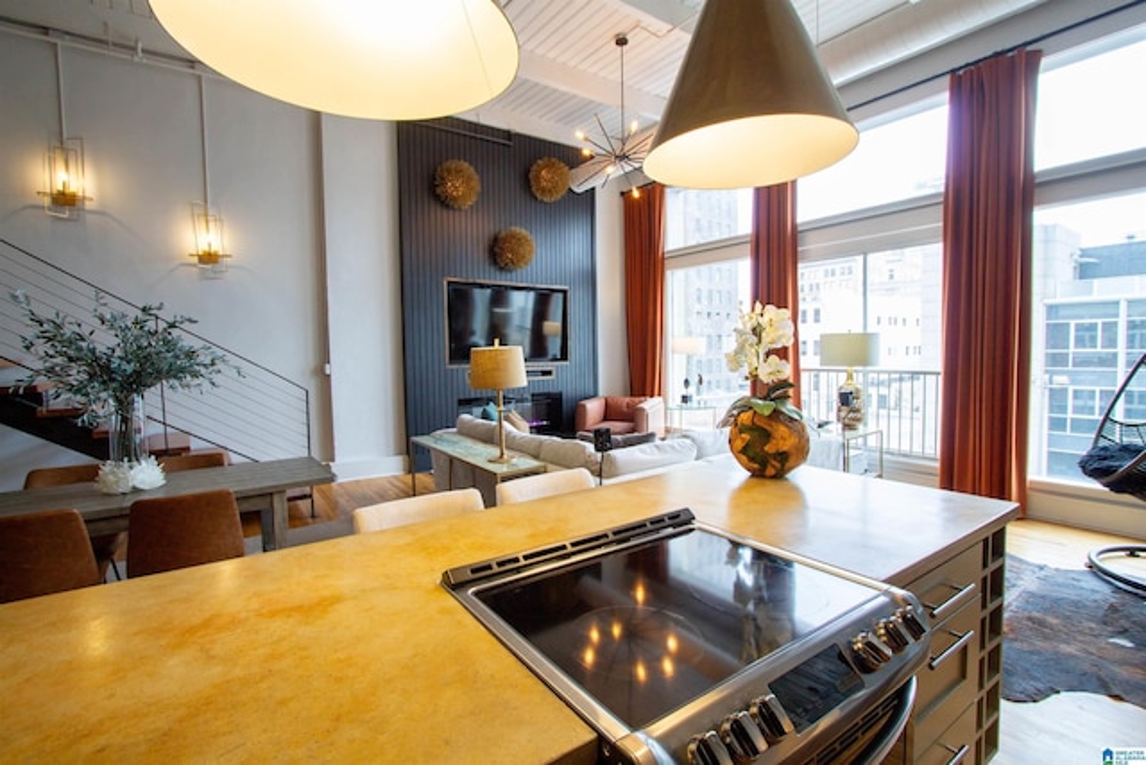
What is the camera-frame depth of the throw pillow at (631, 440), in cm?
360.4
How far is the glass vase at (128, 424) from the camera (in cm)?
251.6
